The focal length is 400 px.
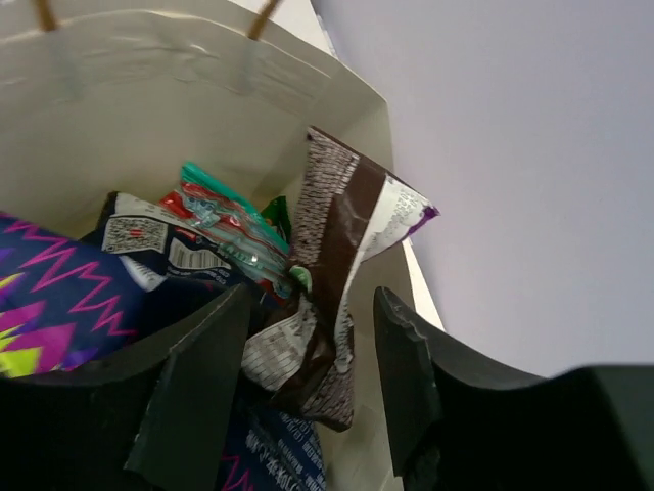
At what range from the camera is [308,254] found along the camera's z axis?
0.470 feet

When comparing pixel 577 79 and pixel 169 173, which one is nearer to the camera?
pixel 169 173

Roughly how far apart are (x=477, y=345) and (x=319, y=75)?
40.1cm

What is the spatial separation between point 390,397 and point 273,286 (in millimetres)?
176

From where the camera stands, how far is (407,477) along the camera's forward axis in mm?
94

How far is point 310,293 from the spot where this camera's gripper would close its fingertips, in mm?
4

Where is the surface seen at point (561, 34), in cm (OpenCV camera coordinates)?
(17.8, -16.5, 30.0)

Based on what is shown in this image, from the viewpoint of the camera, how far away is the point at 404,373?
97 mm

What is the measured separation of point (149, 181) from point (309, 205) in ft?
0.574

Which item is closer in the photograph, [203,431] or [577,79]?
[203,431]

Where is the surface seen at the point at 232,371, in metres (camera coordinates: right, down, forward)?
(-0.030, 0.038, 0.128)

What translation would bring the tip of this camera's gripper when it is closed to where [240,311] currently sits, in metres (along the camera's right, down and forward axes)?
(-0.024, 0.004, -0.011)

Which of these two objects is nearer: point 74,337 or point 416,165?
point 74,337

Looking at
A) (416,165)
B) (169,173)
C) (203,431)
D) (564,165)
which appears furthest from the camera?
(416,165)

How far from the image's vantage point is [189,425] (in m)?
0.089

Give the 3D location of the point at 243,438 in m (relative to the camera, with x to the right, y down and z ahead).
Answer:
(-0.030, 0.067, 0.143)

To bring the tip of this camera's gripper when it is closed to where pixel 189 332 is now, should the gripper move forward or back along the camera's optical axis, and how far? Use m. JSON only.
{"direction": "back", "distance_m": 0.053}

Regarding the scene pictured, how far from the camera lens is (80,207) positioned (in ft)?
0.799

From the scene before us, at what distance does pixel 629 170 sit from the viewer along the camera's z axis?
291mm

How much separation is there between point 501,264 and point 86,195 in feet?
1.224

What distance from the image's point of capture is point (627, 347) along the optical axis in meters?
0.334

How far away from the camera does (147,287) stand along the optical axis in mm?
130

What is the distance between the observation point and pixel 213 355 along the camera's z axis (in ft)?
0.347

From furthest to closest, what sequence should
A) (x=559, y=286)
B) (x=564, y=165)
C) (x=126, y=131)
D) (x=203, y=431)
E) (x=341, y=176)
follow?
(x=559, y=286)
(x=564, y=165)
(x=126, y=131)
(x=341, y=176)
(x=203, y=431)

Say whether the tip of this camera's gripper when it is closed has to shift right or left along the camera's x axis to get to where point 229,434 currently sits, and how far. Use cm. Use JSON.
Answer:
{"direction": "left", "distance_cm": 2.8}

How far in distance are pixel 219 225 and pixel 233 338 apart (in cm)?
16.3

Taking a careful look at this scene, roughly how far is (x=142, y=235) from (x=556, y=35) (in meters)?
0.329
